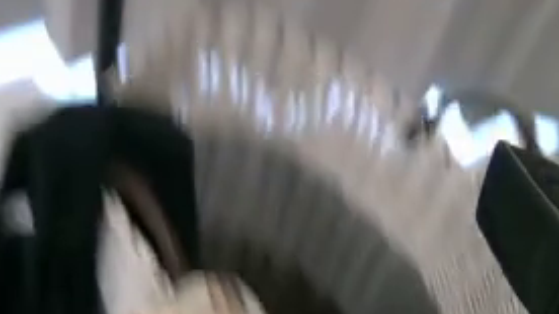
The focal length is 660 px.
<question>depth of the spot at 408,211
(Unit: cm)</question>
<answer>65.7 centimeters.</answer>
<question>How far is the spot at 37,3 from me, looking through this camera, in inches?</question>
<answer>41.4 inches.</answer>
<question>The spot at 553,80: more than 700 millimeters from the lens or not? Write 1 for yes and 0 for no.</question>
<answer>1</answer>
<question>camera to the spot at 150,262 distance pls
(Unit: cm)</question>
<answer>41.8 centimeters.</answer>
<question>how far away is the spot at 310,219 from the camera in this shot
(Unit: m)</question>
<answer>0.770 meters.</answer>
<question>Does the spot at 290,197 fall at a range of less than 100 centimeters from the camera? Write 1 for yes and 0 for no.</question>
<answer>1</answer>
